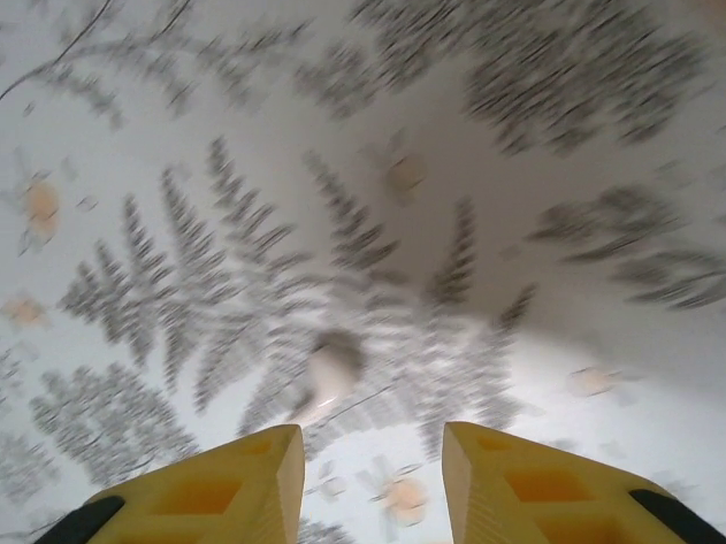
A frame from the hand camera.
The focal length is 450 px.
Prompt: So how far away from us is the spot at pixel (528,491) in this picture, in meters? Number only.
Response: 0.072

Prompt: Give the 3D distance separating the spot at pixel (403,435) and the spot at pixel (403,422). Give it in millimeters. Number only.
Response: 4

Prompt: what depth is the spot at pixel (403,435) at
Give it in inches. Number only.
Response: 5.4

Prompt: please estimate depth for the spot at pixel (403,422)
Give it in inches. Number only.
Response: 5.4

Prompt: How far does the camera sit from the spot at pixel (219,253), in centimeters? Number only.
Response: 13.9

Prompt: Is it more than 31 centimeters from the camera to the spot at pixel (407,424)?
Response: No

